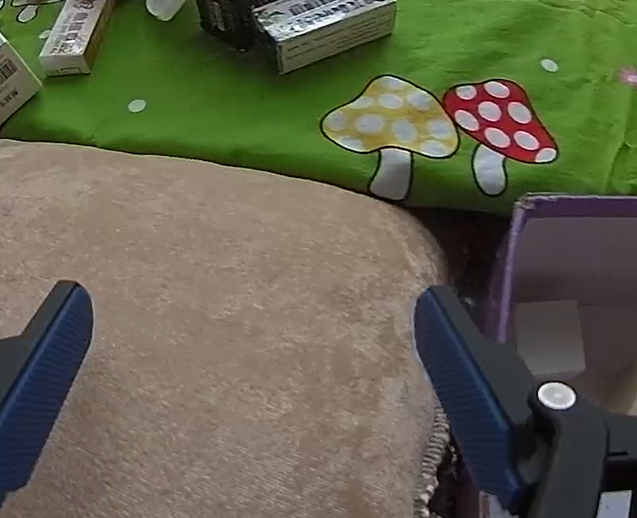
Prompt: Note to self: check how much farther the spot at <134, 2> is from the camera than the spot at <559, 343>. I need it in cm. Roughly is fine. Say it as you would aloud.
Response: five centimetres

Prompt: State how much farther from the camera the spot at <404, 507> is than the spot at <75, 343>. I need it in cm. Roughly is fine. Say it as you would aloud.
Response: four centimetres

Prompt: Report the depth value at the spot at <333, 97>. I need it in cm. Roughly is fine. Say it as you would aloud.
Response: twenty-five centimetres

Prompt: I'd like the distance from the camera to the spot at <480, 98>. I need it in cm. Roughly is fine. Say it as you would aloud.
Response: twenty-five centimetres

Prompt: Compute the depth of the spot at <238, 1> in camera coordinates. I need it in cm. Roughly is fine. Say it as you would aloud.
Response: twenty-four centimetres

